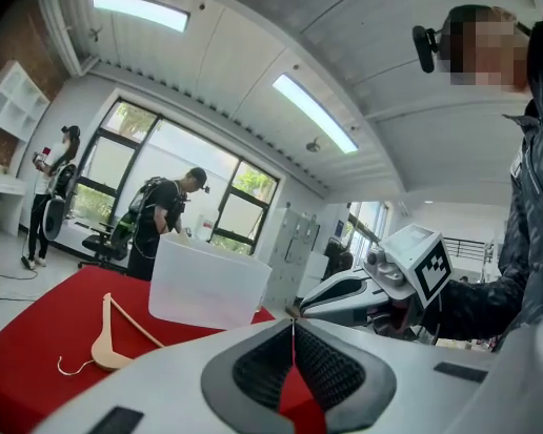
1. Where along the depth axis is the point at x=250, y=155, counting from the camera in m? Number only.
3.04
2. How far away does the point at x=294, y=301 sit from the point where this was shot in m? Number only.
2.96
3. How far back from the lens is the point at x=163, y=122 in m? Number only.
2.56
